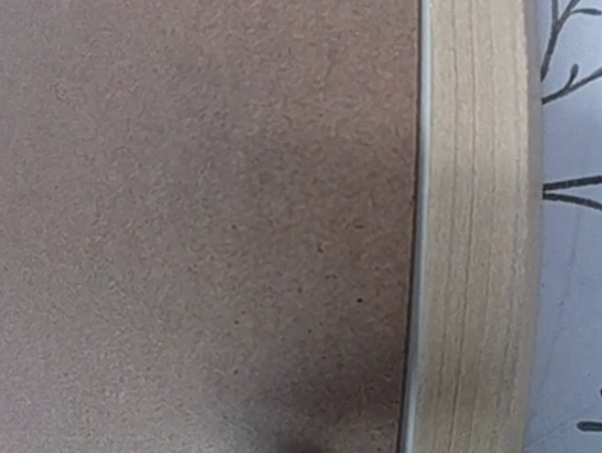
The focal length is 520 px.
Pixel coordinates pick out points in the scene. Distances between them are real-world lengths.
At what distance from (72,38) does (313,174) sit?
0.113m

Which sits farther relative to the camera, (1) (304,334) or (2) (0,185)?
(2) (0,185)

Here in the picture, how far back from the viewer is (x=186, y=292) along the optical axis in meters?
0.129

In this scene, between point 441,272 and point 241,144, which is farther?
point 241,144

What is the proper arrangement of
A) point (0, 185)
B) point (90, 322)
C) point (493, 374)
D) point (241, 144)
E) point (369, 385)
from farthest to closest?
point (0, 185) > point (90, 322) > point (241, 144) > point (369, 385) > point (493, 374)

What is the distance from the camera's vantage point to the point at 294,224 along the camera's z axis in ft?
0.378

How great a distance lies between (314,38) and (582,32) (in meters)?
0.061

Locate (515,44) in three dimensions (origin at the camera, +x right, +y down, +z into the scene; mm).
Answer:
(38, -33, 85)

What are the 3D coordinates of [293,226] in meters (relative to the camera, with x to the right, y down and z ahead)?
(-0.002, 0.000, 0.115)

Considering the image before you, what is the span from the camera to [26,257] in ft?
0.554

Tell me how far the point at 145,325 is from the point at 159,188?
0.123 ft

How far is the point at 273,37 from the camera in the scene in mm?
122

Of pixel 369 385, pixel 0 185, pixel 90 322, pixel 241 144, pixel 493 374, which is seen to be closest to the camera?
pixel 493 374

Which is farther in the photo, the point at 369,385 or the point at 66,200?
the point at 66,200

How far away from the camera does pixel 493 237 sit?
85 millimetres

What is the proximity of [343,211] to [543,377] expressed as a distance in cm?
5.6

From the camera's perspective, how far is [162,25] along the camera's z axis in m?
0.142

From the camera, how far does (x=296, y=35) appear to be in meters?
0.119

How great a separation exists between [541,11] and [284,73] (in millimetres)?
62

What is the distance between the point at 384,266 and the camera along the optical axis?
0.104 m

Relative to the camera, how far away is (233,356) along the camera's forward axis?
0.121 m

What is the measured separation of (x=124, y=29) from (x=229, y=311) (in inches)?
3.77

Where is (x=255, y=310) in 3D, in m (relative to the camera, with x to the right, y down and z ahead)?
(-0.011, 0.019, 0.119)
